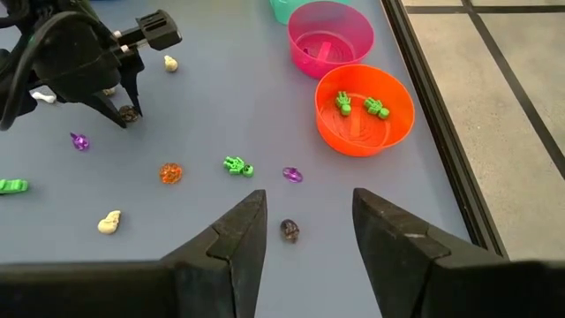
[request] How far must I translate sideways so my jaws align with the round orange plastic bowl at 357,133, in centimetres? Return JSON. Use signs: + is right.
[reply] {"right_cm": 8.6}
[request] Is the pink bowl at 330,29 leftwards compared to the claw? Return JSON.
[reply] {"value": false}
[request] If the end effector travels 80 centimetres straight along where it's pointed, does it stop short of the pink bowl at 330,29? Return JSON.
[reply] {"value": false}
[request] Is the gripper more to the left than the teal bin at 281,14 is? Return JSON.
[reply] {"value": false}
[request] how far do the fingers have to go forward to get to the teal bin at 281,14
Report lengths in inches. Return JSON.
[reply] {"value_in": 15.1}
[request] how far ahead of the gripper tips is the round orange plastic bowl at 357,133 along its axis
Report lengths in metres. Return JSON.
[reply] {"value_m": 0.256}
